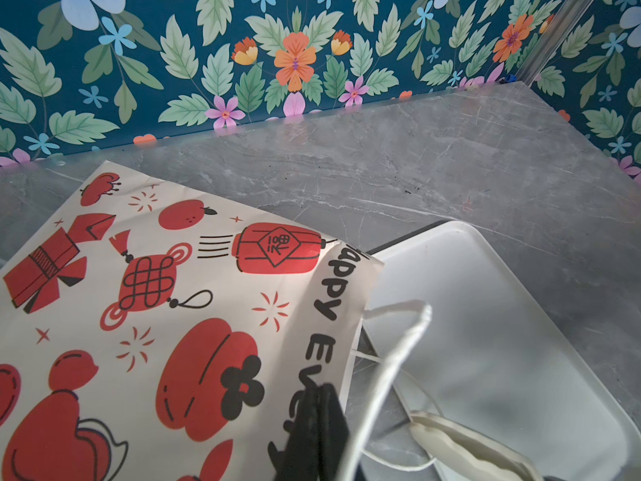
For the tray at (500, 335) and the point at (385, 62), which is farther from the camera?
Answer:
the point at (385, 62)
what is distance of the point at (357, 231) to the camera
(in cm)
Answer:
38.9 centimetres
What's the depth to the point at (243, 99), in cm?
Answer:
46.2 centimetres
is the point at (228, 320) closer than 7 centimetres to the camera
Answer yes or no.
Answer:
no
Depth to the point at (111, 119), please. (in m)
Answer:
0.405 metres
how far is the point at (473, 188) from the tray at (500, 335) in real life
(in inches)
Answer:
9.0 inches
